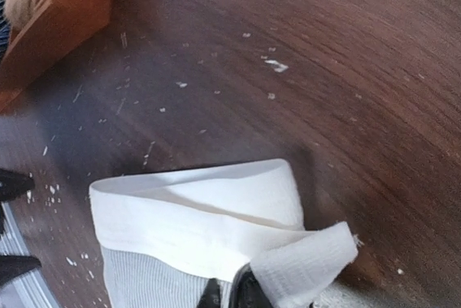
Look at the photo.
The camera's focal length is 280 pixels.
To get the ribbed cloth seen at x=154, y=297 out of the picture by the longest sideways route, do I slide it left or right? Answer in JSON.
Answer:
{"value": "right"}
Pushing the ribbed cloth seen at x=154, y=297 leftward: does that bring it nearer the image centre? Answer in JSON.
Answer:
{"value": "no"}
